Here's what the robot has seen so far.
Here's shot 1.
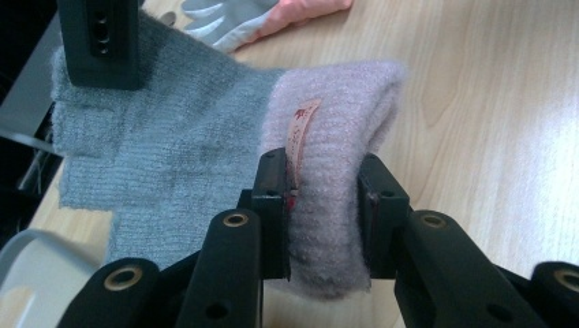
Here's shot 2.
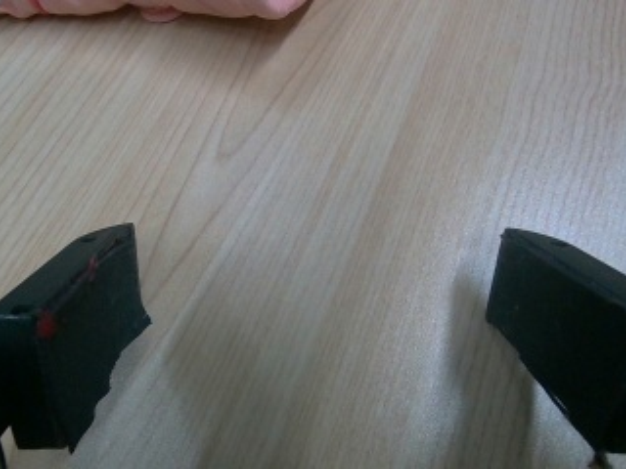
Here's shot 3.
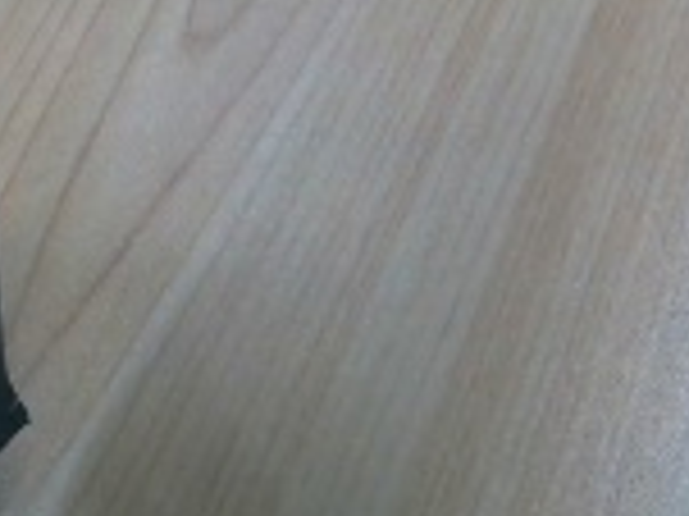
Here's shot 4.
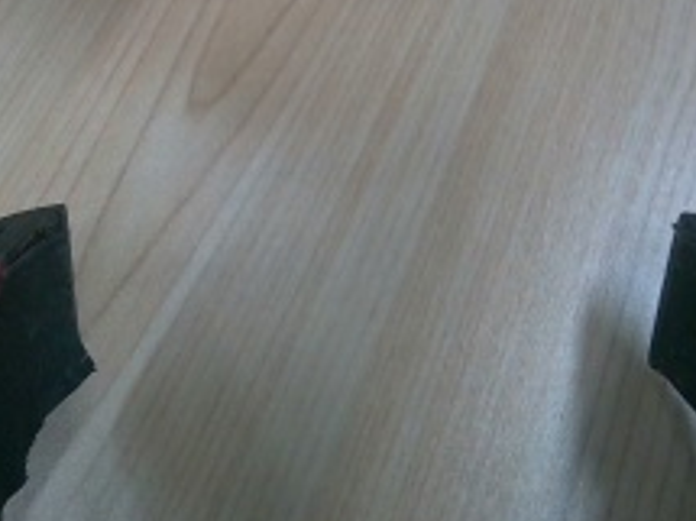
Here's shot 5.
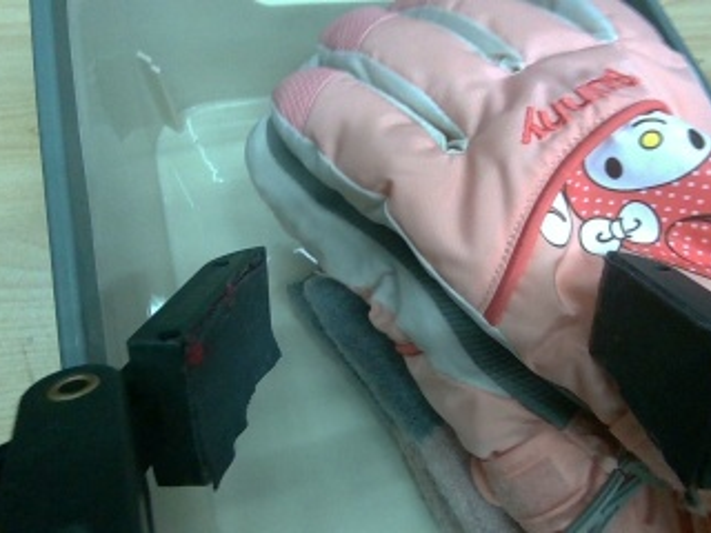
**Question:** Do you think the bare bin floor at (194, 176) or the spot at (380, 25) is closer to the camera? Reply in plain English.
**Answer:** That's the spot at (380, 25).

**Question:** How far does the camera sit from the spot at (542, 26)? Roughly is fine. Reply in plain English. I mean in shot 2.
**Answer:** It's about 143 mm away.

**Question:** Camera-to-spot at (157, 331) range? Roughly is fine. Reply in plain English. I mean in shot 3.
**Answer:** It's 115 mm away.

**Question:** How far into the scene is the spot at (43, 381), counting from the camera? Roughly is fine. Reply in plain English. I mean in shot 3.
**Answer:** 114 mm or so.

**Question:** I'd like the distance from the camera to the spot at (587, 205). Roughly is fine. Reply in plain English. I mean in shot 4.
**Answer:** About 117 mm.

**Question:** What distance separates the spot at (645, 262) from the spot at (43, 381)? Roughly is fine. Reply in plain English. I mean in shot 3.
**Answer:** About 70 mm.

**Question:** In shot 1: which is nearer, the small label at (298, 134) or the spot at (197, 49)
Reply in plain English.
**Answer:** Should be the small label at (298, 134).

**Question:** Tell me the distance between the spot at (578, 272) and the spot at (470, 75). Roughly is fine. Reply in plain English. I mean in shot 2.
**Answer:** ~87 mm

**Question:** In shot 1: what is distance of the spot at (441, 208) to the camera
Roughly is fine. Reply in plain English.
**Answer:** Looks like 196 mm.

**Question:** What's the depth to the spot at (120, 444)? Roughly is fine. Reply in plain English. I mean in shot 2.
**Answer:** Roughly 96 mm from the viewpoint.

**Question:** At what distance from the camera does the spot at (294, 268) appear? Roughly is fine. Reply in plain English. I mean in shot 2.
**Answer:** Roughly 113 mm from the viewpoint.

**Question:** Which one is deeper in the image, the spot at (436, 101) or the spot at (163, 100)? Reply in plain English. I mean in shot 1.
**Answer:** I think the spot at (436, 101).

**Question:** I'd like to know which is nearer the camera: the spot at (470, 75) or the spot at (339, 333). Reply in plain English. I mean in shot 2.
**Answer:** Pretty sure it's the spot at (339, 333).

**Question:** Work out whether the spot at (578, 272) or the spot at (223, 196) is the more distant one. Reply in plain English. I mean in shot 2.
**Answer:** The spot at (223, 196), I'd say.

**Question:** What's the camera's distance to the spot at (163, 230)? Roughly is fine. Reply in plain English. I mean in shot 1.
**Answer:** 129 mm.

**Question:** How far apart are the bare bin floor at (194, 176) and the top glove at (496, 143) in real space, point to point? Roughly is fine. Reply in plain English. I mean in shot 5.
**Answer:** I get 144 mm.

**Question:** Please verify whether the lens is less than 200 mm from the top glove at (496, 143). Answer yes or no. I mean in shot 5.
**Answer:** Yes.

